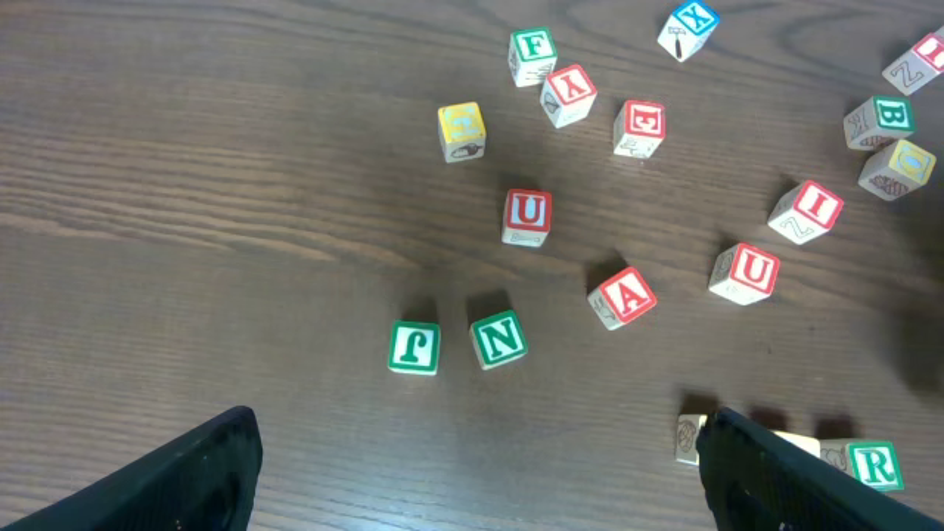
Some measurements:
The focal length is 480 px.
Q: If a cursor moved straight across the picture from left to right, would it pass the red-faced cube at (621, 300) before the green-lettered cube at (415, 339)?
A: no
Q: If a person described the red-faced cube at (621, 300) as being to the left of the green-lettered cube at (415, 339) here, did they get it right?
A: no
